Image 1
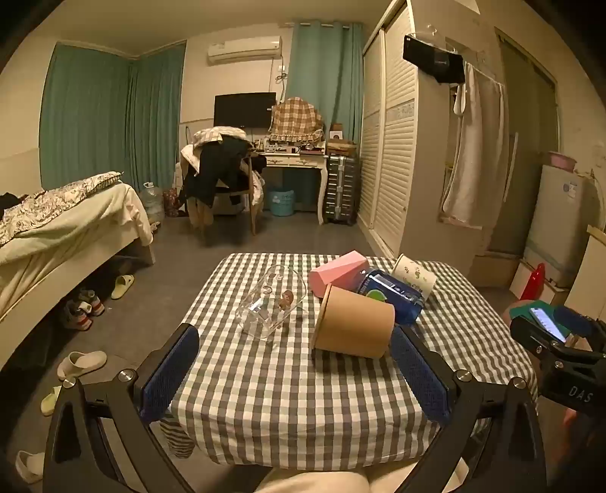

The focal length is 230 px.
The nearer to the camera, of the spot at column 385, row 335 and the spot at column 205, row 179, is the spot at column 385, row 335.
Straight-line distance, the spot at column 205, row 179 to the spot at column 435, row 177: 1.46 m.
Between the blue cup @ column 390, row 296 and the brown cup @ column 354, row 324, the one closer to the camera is the brown cup.
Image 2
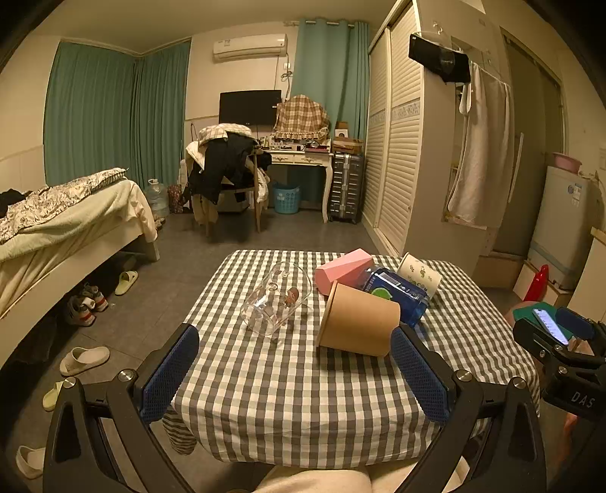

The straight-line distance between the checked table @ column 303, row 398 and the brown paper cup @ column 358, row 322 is 0.10 m.
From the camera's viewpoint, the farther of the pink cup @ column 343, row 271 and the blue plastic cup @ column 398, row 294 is the pink cup.
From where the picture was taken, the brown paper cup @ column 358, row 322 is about 0.25 m away.
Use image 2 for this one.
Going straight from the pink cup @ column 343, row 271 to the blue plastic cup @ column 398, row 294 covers 0.11 m.
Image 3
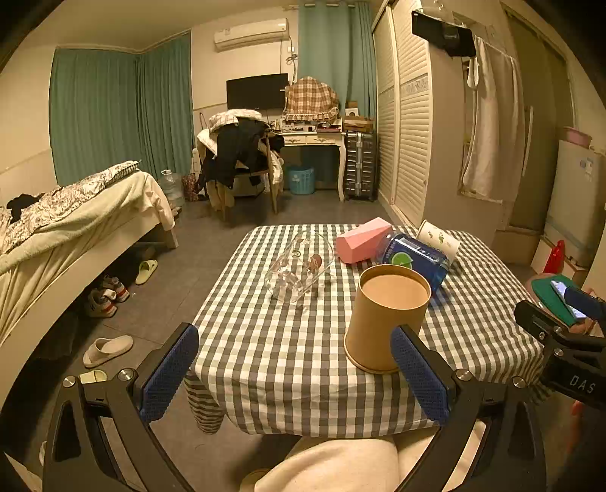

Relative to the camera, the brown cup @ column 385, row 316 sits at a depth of 0.19 m.
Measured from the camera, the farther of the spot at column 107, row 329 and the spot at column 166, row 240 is the spot at column 166, row 240.
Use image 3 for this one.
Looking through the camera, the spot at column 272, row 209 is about 2.19 m away.
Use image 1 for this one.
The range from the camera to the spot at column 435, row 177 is 1.05 m.
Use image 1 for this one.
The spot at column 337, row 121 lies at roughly 2.30 m from the camera.
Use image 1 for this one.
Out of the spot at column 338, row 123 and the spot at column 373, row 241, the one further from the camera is the spot at column 338, row 123.
